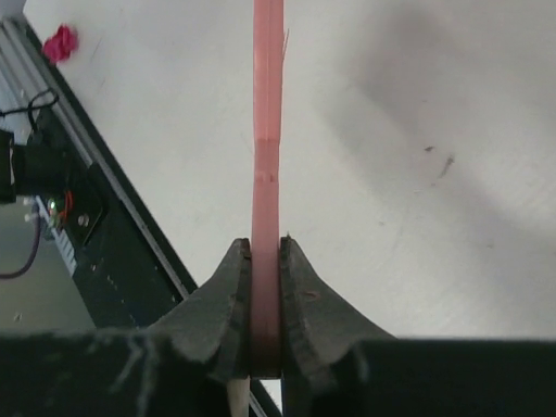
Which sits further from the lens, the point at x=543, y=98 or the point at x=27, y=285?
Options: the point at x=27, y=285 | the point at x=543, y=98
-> the point at x=27, y=285
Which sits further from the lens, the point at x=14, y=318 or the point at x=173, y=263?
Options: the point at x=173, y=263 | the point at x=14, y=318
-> the point at x=14, y=318
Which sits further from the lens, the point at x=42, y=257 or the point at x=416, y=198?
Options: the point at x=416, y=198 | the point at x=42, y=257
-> the point at x=42, y=257
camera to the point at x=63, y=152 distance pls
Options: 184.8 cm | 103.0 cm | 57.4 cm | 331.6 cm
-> 57.4 cm
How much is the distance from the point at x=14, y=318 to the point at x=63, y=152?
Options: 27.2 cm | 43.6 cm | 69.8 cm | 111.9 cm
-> 27.2 cm
